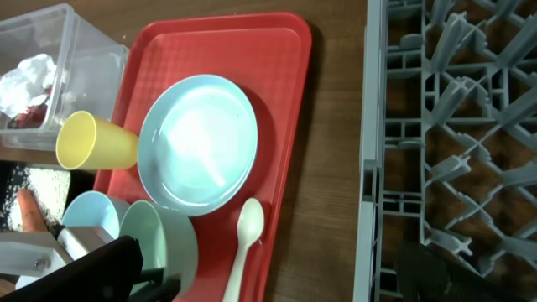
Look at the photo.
Which is farther away in this picture, the dishwasher rack seen at (404, 61) or the red tray seen at (250, 49)?
=> red tray
How far off is the yellow cup seen at (96, 145) from whoever took this picture? Report lengths in cm.
=> 32.8
The yellow cup seen at (96, 145) width? Report lengths in cm.
=> 6.5
